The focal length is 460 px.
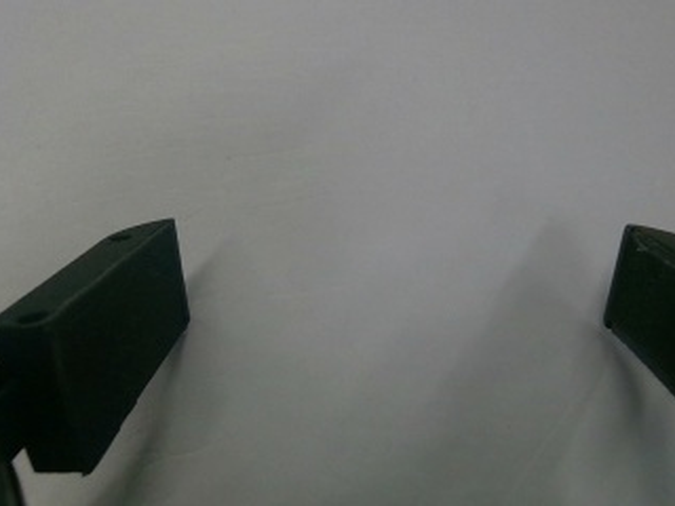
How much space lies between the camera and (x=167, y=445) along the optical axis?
9.2cm

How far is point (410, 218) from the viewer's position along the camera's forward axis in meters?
0.113

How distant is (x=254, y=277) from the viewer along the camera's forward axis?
10.6 cm

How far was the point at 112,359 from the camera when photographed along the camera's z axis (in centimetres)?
7.2

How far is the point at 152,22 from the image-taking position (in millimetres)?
140

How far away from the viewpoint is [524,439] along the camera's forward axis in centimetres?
9.1

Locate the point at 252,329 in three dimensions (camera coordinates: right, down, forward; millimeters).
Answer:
(-18, 17, 101)

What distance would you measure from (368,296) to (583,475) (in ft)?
0.187

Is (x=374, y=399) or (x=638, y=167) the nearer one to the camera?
(x=374, y=399)

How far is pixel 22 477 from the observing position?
81 millimetres

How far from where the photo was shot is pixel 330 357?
0.099 meters

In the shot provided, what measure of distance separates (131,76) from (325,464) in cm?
11.4

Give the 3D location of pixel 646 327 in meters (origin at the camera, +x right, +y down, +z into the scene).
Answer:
(0.055, 0.013, 0.078)

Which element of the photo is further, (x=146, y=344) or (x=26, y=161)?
(x=26, y=161)

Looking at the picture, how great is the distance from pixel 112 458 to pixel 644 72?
6.74 inches

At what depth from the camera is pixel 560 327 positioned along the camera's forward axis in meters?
0.101

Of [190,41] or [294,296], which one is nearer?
[294,296]

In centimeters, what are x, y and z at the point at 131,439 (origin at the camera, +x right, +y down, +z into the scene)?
(-4.0, 3.7, 9.2)

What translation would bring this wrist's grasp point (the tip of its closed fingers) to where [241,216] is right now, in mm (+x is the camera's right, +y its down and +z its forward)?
(-40, -11, 2)

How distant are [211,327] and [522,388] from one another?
0.224 ft

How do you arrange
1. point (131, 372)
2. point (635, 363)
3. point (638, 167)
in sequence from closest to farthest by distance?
point (131, 372) < point (635, 363) < point (638, 167)

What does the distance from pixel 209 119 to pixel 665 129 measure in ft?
0.419

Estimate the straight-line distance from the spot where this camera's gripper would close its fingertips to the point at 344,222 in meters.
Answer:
0.018

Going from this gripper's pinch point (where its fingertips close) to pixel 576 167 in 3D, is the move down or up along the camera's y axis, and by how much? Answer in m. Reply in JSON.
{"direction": "up", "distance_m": 0.025}

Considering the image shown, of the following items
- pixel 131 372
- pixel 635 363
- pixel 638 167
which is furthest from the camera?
pixel 638 167

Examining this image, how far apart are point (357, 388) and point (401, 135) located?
0.068 m

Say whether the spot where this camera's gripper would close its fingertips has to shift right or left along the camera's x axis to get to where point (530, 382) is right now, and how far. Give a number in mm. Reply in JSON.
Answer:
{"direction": "right", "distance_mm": 24}
